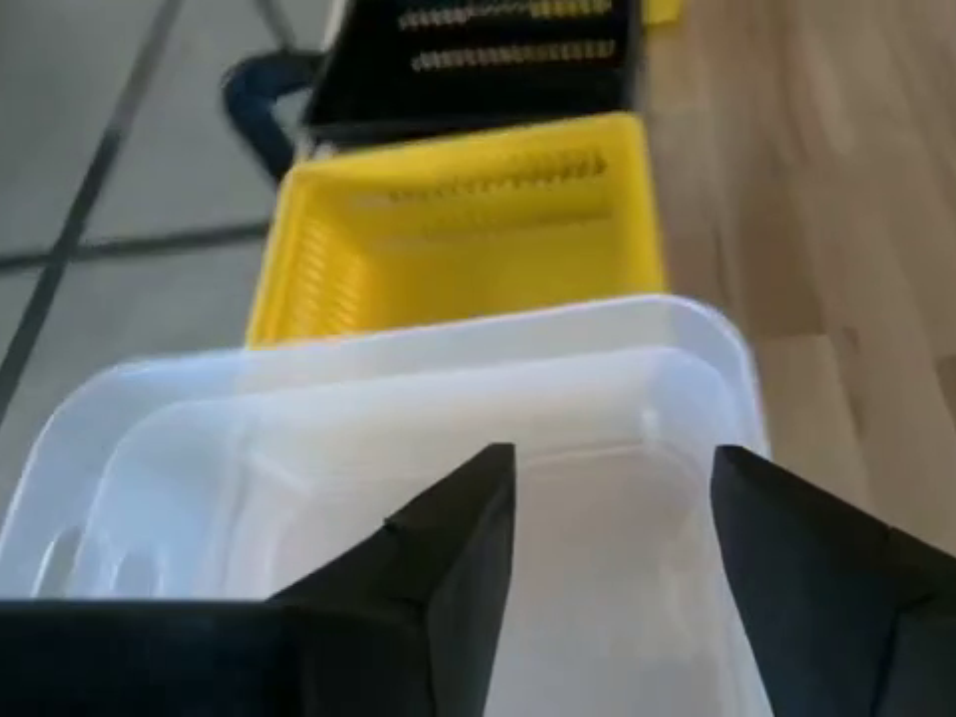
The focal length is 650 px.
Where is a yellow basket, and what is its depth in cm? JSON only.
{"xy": [490, 222], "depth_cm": 31.7}
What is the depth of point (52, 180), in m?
1.911
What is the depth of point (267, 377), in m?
0.212
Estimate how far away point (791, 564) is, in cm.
7.8
